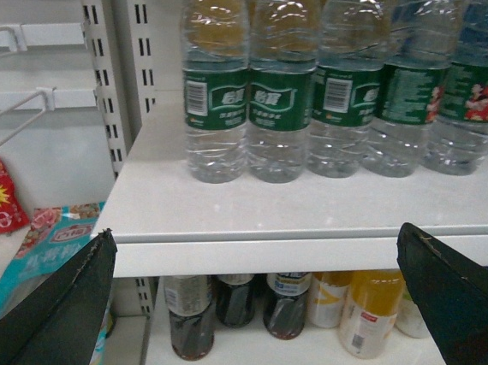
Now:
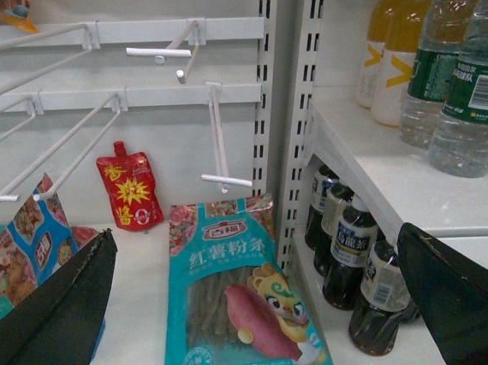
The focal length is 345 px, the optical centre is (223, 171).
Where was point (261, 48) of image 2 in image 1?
[97, 53]
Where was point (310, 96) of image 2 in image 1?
[154, 100]
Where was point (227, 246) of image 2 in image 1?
[62, 249]
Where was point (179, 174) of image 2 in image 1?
[40, 178]
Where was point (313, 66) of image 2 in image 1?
[150, 70]
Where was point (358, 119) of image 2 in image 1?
[177, 123]
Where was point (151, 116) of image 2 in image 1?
out of view
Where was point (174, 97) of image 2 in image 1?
[8, 102]
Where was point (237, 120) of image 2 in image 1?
[86, 124]
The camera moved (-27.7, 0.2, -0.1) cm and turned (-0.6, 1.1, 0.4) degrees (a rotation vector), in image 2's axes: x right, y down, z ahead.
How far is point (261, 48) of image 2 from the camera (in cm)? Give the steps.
Match in image 1: (97, 53)
Lens distortion: small
Without the rotation = (97, 53) rotated by (0.6, -1.1, -0.4) degrees = (88, 49)
Parallax in x = 88 - 261 = -173 px
Pixels from centre = 88 - 223 = -135 px
Depth = (focal length · move right - pixels from centre · move ahead) / parallax = (345 · (-27.7) - (-135) · (-0.1)) / (-173) = (-9556.5 - 13.5) / (-173) = -9570 / (-173) = 55.3 cm
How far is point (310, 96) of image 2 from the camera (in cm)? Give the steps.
Match in image 1: (154, 100)
Lens distortion: small
Without the rotation = (154, 100) rotated by (0.6, -1.1, -0.4) degrees = (146, 96)
Parallax in x = 146 - 310 = -164 px
Pixels from centre = 146 - 223 = -77 px
Depth = (focal length · move right - pixels from centre · move ahead) / parallax = (345 · (-27.7) - (-77) · (-0.1)) / (-164) = (-9556.5 - 7.7) / (-164) = -9564.2 / (-164) = 58.3 cm
